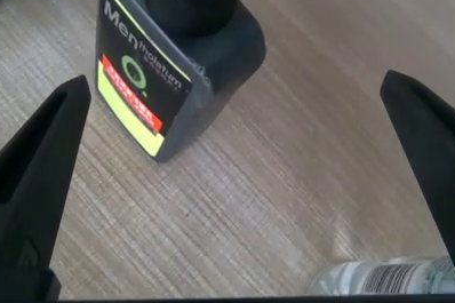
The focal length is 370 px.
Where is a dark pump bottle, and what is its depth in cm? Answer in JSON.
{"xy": [181, 50], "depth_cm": 12.9}
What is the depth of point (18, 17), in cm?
22.0
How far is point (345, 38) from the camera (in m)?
0.291
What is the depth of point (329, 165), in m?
0.249
